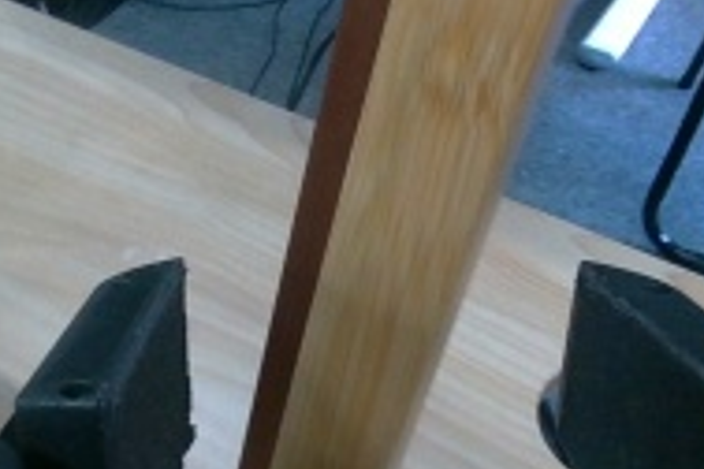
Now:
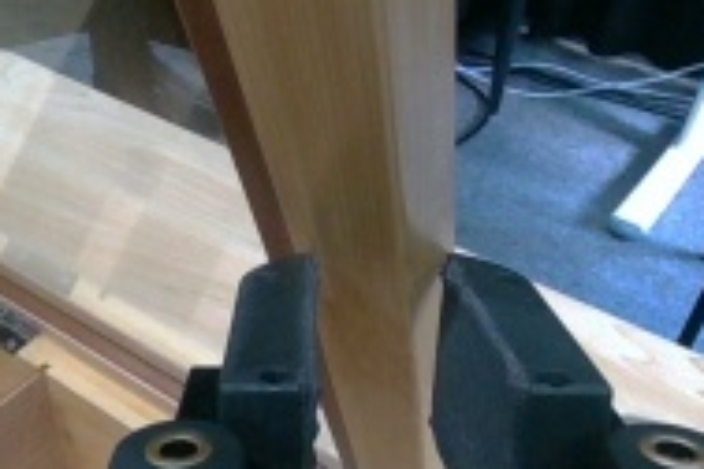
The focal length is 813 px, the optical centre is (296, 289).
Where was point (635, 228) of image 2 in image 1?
[606, 57]
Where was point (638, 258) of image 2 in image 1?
[610, 91]
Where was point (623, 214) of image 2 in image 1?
[594, 41]
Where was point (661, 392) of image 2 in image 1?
hidden
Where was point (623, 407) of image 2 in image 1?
hidden
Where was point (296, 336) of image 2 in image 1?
on the gripper
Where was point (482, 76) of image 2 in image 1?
out of view
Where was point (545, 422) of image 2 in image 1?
on the gripper
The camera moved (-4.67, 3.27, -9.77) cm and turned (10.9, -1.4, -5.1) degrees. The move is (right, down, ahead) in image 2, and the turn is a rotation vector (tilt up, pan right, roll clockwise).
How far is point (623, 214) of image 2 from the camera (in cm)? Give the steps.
Match in image 1: (594, 41)
Lens distortion: small
Corrected for the turn = (594, 41) rotated by (-10.9, 1.4, 5.1) degrees = (619, 228)
Disparity in y = 228 − 214 = 14 px
Pixels from centre = 228 − 289 = -61 px
Depth = (focal length × move down − pixels from centre × move ahead) ÷ disparity = (813 × 3.27 − (-61) × (-9.77)) ÷ 14 = (2658.51 − 595.97) ÷ 14 = 2062.54 ÷ 14 = 147.3 cm
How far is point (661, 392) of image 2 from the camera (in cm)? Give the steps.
Match in image 1: hidden, so can't triangulate
Depth by eye ≈ 39.2 cm
